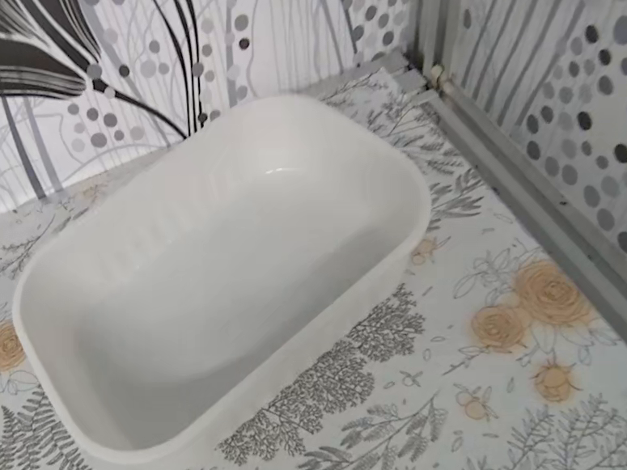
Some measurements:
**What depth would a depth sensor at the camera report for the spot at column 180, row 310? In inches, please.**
14.8

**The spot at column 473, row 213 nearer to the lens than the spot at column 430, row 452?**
no

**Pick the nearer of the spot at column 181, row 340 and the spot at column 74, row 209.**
spot at column 181, row 340

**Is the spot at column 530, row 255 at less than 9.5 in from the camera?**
no

